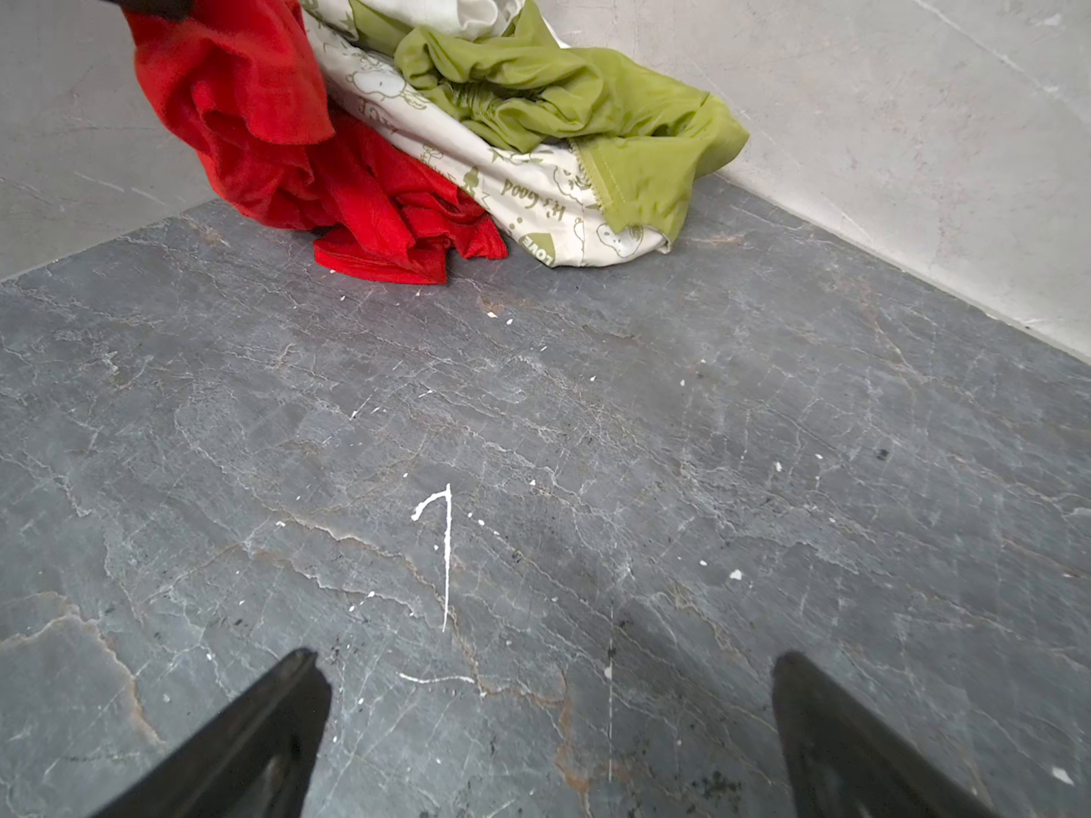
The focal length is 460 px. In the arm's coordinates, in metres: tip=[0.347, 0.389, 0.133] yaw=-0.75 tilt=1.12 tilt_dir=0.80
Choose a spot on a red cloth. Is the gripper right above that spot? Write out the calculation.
Red cloth: pixel (301, 165)
Spot straight below the gripper: (533, 726)
Error right in the picture ≈ -0.135 m
Error up in the picture ≈ 0.243 m
Picture right, in the arm's axes = (cos(yaw), sin(yaw)) = (cos(-0.75), sin(-0.75)) = (0.732, -0.682)
Picture up, in the arm's axes = (-sin(yaw), cos(yaw)) = (0.682, 0.732)
Move = error right · picture right + error up · picture up = -0.135 · (0.732, -0.682) + 0.243 · (0.682, 0.732) = (0.067, 0.270) m
New position = tip + move = (0.347, 0.389) + (0.067, 0.270) = (0.414, 0.659) m
Length of the move = √(0.067² + 0.270²) = 0.278 m
Lined up (within 0.02 m)? 0.278 ≥ 0.02, so no
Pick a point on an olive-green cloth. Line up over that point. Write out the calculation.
Olive-green cloth: pixel (652, 131)
Spot straight below the gripper: (533, 726)
Error right in the picture ≈ 0.080 m
Error up in the picture ≈ 0.326 m
Picture right, in the arm's axes = (cos(yaw), sin(yaw)) = (cos(-0.75), sin(-0.75)) = (0.732, -0.682)
Picture up, in the arm's axes = (-sin(yaw), cos(yaw)) = (0.682, 0.732)
Move = error right · picture right + error up · picture up = 0.080 · (0.732, -0.682) + 0.326 · (0.682, 0.732) = (0.281, 0.184) m
New position = tip + move = (0.347, 0.389) + (0.281, 0.184) = (0.628, 0.573) m
Length of the move = √(0.281² + 0.184²) = 0.336 m
Lined up before moving (within 0.02 m)? 0.336 ≥ 0.02, so no
